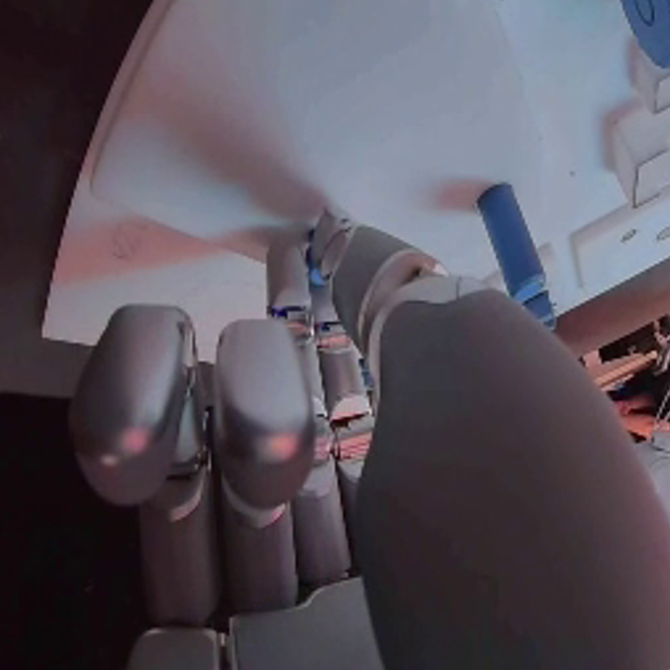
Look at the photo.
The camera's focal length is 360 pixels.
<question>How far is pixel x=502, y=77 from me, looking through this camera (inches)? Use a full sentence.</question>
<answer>From where the picture was taken, pixel x=502, y=77 is about 3.8 in away.</answer>
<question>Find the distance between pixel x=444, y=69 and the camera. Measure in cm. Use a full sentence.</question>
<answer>The distance from the camera to pixel x=444, y=69 is 9.4 cm.</answer>
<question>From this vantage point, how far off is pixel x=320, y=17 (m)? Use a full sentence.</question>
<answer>In this image, the depth of pixel x=320, y=17 is roughly 0.077 m.</answer>
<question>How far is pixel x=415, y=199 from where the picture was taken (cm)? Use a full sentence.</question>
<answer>Pixel x=415, y=199 has a depth from the camera of 13.7 cm.</answer>
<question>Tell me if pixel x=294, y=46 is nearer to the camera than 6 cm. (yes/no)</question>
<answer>No.</answer>
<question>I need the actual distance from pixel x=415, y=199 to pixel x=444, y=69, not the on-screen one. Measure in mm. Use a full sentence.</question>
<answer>The direct distance between pixel x=415, y=199 and pixel x=444, y=69 works out to 48 mm.</answer>
